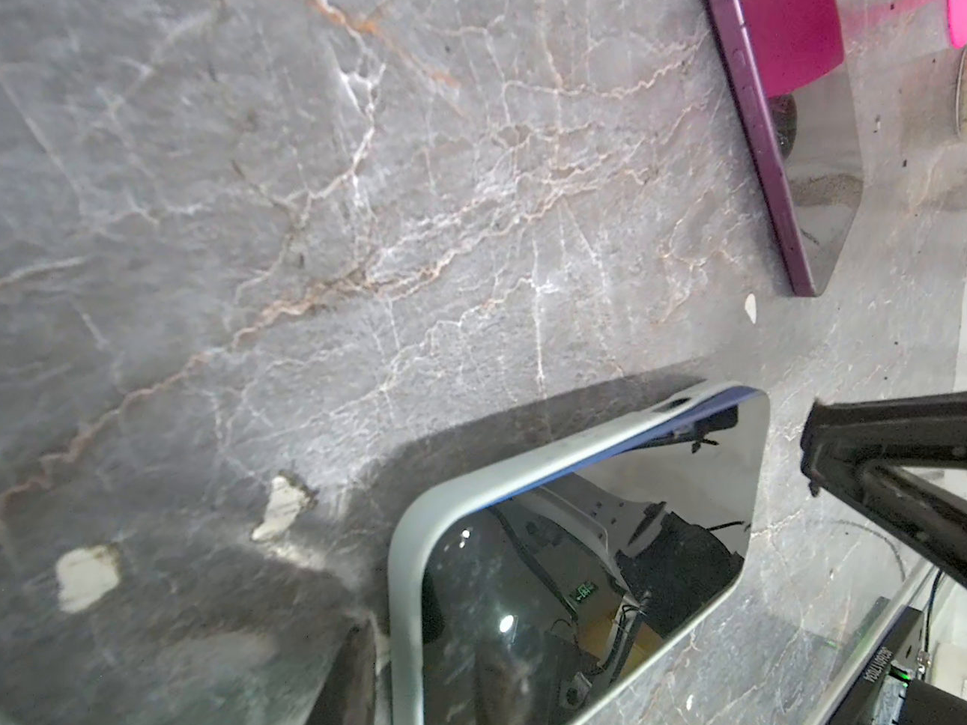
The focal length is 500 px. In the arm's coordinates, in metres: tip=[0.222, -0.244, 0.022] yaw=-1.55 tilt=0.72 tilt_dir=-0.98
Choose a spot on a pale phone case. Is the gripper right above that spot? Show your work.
Pale phone case: at (404, 581)
Going straight down, the gripper lands at: (414, 646)
Offset right in the picture: about -0.001 m
Offset up in the picture: about 0.012 m
Picture right, in the arm's axes = (cos(yaw), sin(yaw)) = (cos(-1.55), sin(-1.55)) = (0.021, -1.000)
Picture up, in the arm's axes = (-sin(yaw), cos(yaw)) = (1.000, 0.021)
Move = offset right * picture right + offset up * picture up = -0.001 * (0.021, -1.000) + 0.012 * (1.000, 0.021) = (0.012, 0.001) m
New position = tip + move = (0.222, -0.244) + (0.012, 0.001) = (0.234, -0.243) m
Length of the move = sqrt(0.012^2 + 0.001^2) = 0.012 m
Lined up (within 0.02 m)? 0.012 < 0.02, so yes
